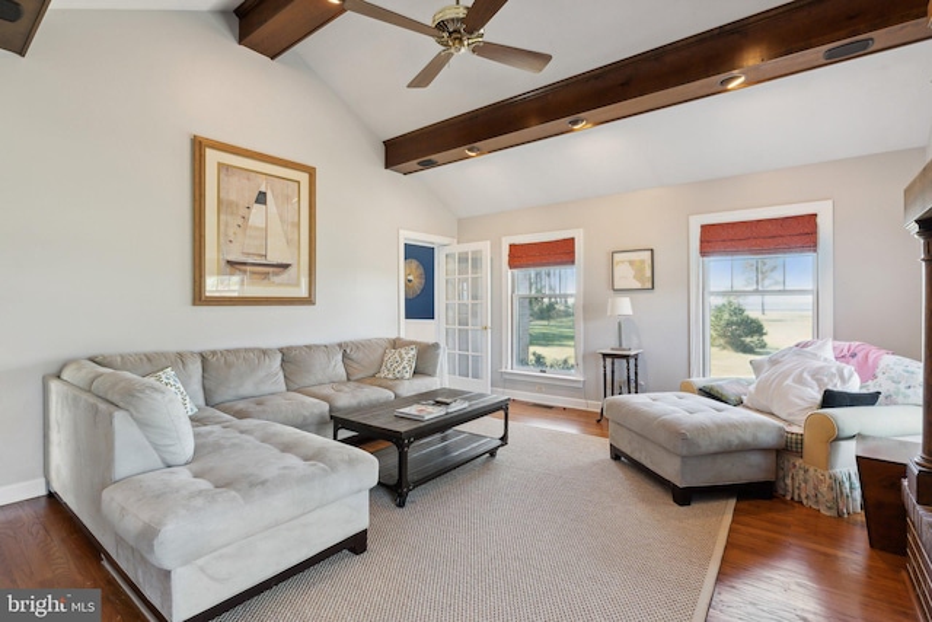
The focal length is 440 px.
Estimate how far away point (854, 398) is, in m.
2.69
